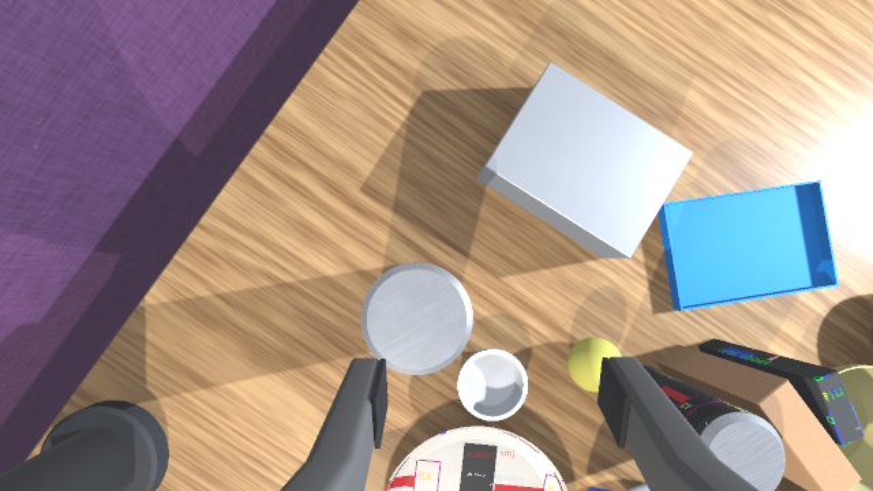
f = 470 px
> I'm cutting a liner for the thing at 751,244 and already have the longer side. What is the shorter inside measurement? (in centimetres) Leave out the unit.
8.8
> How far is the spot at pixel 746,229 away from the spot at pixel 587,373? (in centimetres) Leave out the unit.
19.5
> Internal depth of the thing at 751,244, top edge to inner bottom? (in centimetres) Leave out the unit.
1.0
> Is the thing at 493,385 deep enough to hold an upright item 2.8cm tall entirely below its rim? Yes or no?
No
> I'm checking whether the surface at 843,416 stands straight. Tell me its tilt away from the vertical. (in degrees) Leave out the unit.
90
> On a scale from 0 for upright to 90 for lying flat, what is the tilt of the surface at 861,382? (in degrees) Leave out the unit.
40
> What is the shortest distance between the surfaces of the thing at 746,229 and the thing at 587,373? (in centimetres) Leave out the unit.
6.6
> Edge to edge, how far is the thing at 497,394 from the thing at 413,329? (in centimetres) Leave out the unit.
2.7
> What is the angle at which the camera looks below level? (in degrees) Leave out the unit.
87
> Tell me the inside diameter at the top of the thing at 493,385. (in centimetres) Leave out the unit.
4.9
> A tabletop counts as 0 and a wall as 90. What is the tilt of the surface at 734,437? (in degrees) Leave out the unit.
0
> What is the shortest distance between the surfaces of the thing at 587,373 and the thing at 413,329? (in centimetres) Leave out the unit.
9.6
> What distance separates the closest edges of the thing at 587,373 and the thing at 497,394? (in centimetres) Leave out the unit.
3.4
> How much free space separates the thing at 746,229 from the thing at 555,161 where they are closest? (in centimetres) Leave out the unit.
1.5
